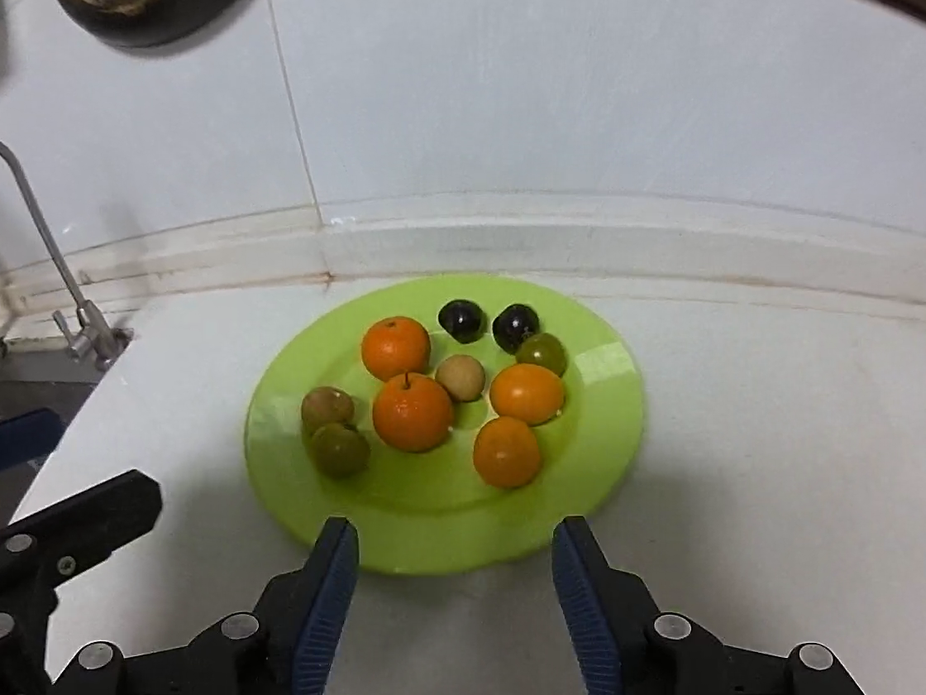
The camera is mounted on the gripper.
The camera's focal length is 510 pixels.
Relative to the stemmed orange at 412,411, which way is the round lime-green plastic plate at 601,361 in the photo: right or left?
right
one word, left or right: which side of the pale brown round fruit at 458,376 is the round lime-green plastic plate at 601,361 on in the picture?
right
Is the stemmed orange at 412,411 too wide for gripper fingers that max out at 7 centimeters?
no
